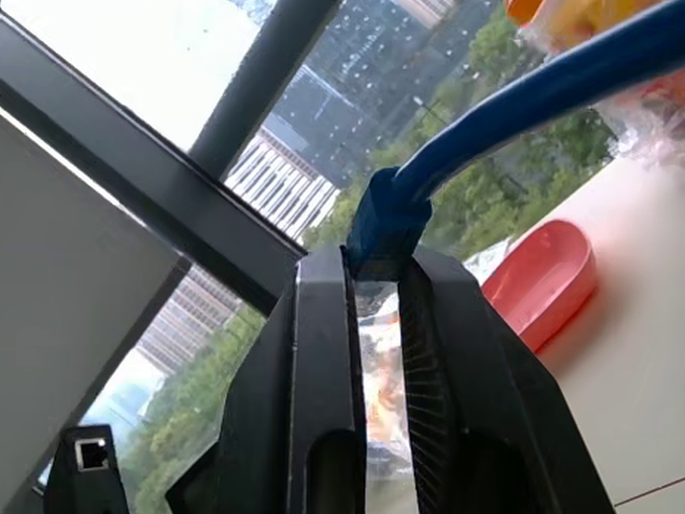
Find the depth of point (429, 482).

Estimated at 2.8 in.

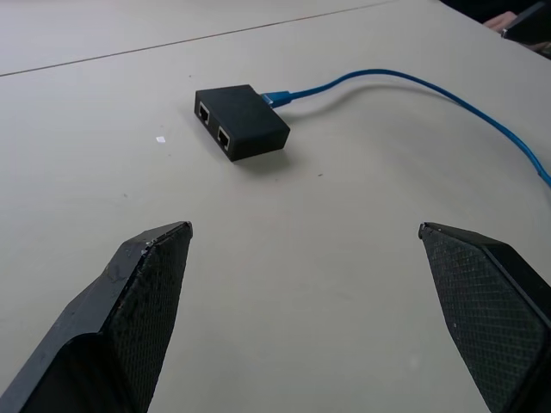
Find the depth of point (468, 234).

Estimated at 3.3 in.

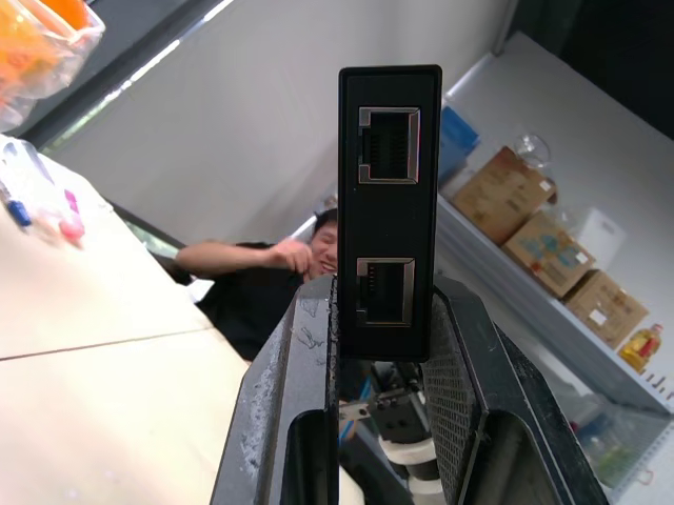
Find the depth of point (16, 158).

Estimated at 19.0 in.

